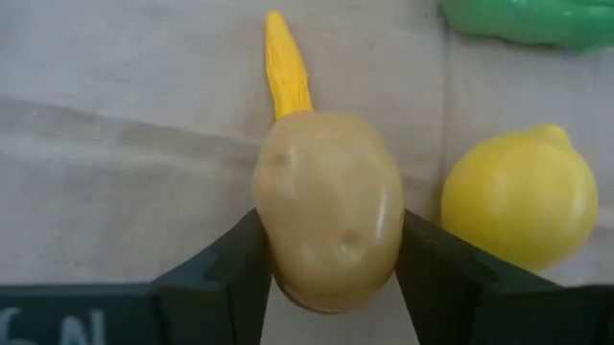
> To avoid crossing, the arm entering from the image's right edge should take which object, the lemon or the potato? Return JSON.
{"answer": "the lemon"}
> Which way, left or right in the image, would the potato be shoved if the lemon were pushed straight into it? Return JSON.
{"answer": "left"}
